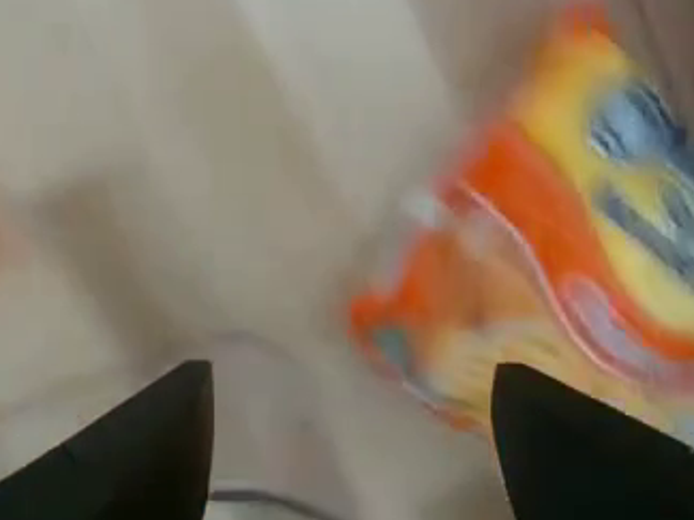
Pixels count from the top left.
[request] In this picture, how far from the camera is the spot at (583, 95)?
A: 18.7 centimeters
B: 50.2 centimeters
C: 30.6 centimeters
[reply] A: 18.7 centimeters
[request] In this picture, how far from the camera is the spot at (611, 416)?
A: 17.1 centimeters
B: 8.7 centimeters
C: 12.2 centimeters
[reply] B: 8.7 centimeters
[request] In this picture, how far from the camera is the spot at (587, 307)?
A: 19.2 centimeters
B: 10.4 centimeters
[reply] A: 19.2 centimeters
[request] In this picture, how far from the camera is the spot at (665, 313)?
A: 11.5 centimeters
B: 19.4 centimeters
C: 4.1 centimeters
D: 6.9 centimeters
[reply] B: 19.4 centimeters
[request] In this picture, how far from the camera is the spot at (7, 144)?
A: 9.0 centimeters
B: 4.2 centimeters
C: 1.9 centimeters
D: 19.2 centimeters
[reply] D: 19.2 centimeters
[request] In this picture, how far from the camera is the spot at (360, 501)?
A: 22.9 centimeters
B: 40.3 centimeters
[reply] A: 22.9 centimeters
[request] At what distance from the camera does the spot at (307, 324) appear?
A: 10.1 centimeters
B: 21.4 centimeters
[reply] B: 21.4 centimeters
